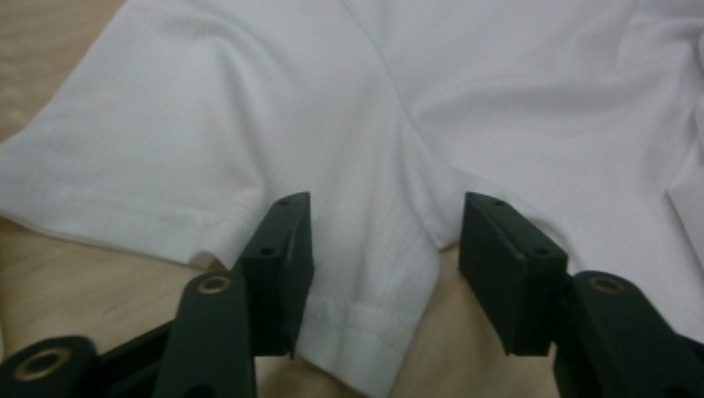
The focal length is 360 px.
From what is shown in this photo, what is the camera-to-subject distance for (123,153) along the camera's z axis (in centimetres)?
12.4

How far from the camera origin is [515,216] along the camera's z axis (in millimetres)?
82

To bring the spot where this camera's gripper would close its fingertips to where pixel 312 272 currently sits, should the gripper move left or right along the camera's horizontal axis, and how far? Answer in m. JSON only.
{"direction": "left", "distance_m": 0.020}

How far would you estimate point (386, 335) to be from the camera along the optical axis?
99 mm

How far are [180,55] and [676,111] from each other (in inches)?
7.97

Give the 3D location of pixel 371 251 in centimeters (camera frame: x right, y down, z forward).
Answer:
(0.6, 1.6, 11.0)

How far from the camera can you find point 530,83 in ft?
0.485

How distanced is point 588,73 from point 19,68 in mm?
234

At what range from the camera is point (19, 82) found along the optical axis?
0.460 ft

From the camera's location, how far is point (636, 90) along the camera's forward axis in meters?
0.148

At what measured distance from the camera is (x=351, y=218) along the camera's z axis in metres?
0.115

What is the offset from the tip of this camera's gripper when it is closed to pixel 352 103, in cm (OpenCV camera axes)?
(-0.9, -4.4, 2.5)

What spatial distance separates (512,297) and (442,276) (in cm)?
4.0

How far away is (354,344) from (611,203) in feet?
0.327

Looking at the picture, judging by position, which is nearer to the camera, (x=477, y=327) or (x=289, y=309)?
(x=289, y=309)

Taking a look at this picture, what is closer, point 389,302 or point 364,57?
point 389,302

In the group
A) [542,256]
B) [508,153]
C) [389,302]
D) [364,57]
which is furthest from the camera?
[364,57]

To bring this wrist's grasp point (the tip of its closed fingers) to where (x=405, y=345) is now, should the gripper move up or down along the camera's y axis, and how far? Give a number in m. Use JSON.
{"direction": "down", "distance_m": 0.033}

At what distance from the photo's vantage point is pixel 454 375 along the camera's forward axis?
0.097 metres

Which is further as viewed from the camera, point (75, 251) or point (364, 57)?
point (364, 57)

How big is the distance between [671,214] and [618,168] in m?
0.022

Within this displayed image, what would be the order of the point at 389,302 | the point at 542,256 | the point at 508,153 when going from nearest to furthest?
the point at 542,256, the point at 389,302, the point at 508,153

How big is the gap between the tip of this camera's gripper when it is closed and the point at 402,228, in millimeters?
7

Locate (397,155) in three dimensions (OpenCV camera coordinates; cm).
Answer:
(1.6, -1.6, 12.8)

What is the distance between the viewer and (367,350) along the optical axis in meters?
0.096

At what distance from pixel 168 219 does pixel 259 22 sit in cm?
9.9

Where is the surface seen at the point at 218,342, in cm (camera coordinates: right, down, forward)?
(-1.9, 2.1, 5.2)
